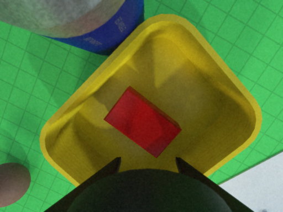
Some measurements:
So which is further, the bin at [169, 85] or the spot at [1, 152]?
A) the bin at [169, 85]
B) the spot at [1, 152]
B)

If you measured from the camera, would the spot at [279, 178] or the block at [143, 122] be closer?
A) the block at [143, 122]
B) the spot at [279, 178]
A)

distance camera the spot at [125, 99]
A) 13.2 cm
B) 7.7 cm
A)

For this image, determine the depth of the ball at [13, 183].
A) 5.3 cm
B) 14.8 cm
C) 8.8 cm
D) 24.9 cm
B)

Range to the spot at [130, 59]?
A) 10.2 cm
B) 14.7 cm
B)

